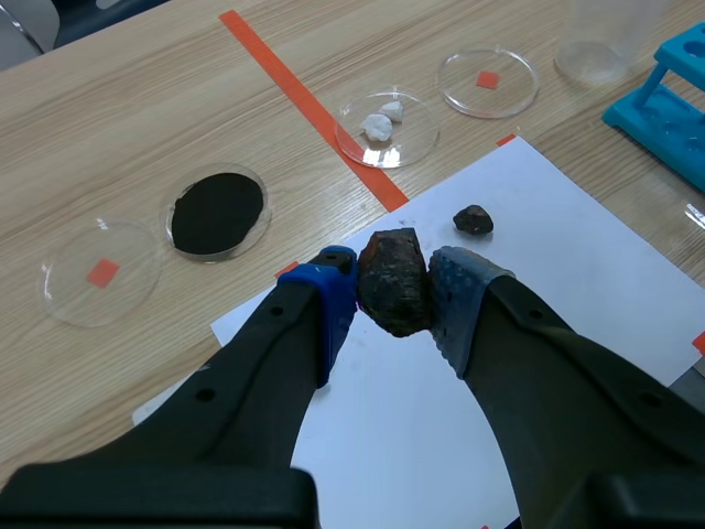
Prompt: How wide is the dark stone located at (474, 220), so I know how far to open the claw (inches)? Answer in JSON.
Response: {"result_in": 1.1}

Prompt: Find the depth of the white paper sheet located at (398, 446). Give it in inches. Answer in JSON.
Response: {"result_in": 10.4}

